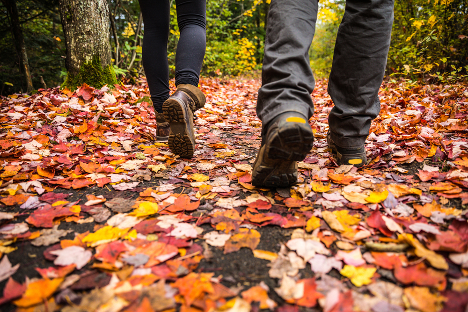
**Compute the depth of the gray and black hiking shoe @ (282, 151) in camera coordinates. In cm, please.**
I'd estimate 65.7 cm.

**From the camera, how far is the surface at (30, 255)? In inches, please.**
Roughly 22.4 in from the viewpoint.

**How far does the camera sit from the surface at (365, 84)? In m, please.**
Close to 0.859 m.

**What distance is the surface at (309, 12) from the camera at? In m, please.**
0.722 m, roughly.

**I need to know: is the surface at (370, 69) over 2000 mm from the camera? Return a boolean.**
False

